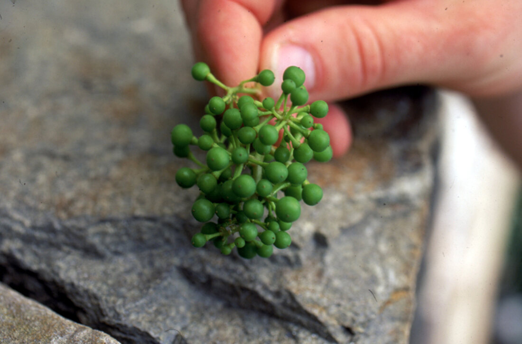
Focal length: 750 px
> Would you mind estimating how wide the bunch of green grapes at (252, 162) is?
4.6 cm.
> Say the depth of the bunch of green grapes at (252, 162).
22.3 cm.
